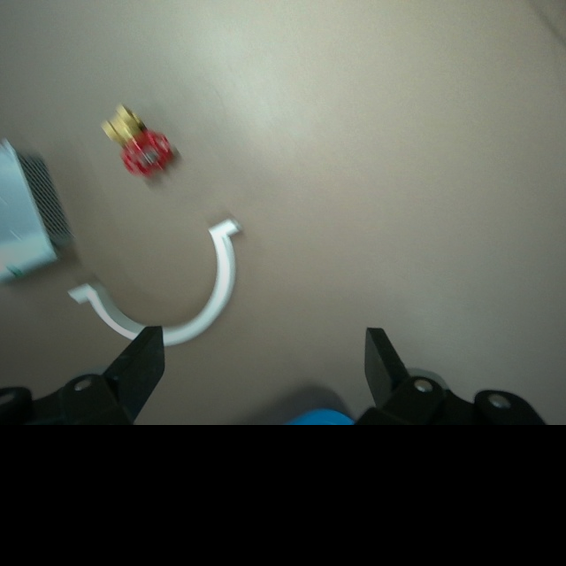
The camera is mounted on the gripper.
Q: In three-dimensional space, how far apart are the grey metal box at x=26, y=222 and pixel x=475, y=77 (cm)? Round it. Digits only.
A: 50
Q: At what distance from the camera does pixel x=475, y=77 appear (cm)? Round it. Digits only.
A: 35
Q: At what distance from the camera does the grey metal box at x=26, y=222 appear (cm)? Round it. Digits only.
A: 36
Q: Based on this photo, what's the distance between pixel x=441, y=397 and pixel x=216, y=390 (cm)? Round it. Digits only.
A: 34
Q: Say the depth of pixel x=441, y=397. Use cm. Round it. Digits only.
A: 10
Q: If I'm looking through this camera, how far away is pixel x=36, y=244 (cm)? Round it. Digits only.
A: 36
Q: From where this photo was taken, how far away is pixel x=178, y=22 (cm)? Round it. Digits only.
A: 38
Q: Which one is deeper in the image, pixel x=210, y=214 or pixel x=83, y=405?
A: pixel x=210, y=214
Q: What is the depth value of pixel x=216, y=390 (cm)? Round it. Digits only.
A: 38
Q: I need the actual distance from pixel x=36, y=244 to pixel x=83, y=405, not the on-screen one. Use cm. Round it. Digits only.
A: 34
